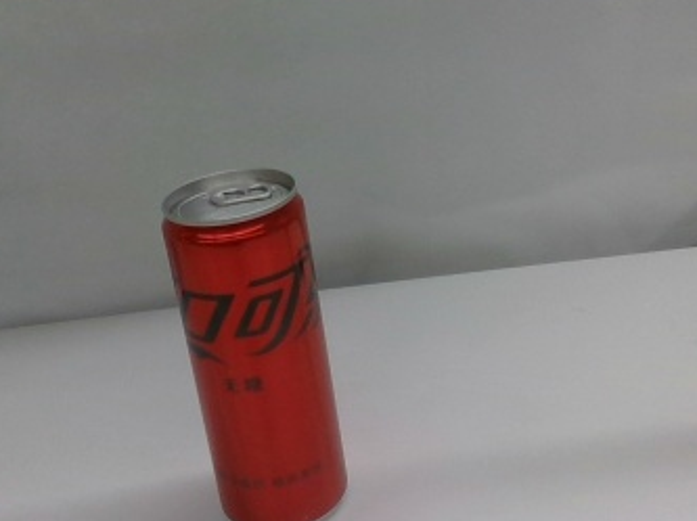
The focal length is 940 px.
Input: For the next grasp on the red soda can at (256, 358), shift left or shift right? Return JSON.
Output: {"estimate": "left"}
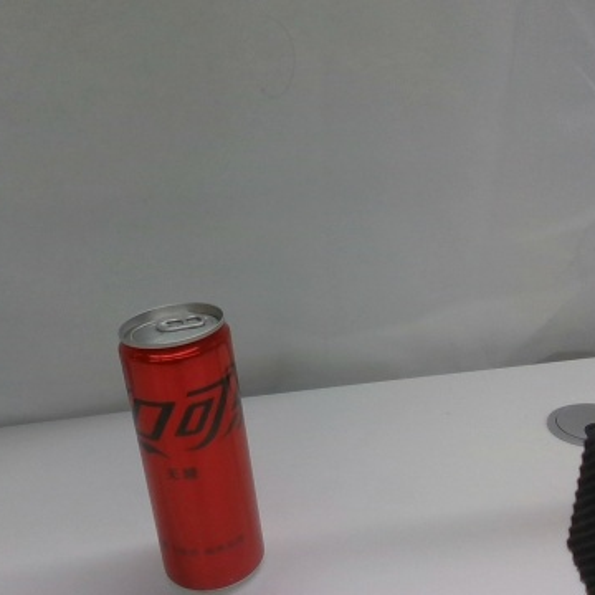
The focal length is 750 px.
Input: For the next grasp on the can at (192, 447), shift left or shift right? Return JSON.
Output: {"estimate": "left"}
